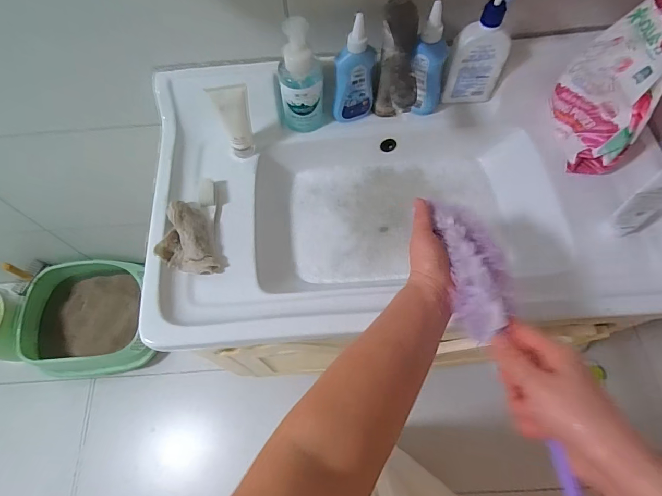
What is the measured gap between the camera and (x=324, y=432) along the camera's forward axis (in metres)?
0.27

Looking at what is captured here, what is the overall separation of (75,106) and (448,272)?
1.27m

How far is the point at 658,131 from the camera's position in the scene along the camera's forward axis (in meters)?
0.63

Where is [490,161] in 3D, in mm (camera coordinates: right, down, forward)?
(291, -160, 719)

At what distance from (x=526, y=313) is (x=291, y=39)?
581 millimetres

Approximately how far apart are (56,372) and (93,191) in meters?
0.61

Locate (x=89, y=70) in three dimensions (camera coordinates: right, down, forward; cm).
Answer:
(-76.6, -56.3, 116.2)

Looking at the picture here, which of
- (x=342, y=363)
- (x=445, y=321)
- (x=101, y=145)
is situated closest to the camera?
(x=342, y=363)

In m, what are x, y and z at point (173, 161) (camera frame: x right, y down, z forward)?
(-0.266, -0.145, 0.624)

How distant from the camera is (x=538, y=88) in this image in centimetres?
65.8

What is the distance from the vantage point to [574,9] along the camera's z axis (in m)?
0.62

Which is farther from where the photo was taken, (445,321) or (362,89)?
(362,89)

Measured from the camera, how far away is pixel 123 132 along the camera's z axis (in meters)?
1.32

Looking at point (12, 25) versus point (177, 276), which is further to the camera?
point (12, 25)

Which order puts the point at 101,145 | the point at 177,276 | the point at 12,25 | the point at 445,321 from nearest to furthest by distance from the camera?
1. the point at 445,321
2. the point at 177,276
3. the point at 12,25
4. the point at 101,145

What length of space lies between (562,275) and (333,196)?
1.329ft

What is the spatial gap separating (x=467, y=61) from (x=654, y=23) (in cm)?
22.2

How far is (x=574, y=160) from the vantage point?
62.6 centimetres

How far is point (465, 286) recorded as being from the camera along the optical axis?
1.255 feet

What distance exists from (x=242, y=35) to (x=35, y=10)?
1.815 ft

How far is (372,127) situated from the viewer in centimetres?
69.7

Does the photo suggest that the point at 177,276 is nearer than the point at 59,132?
Yes

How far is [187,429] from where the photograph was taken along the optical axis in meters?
1.39
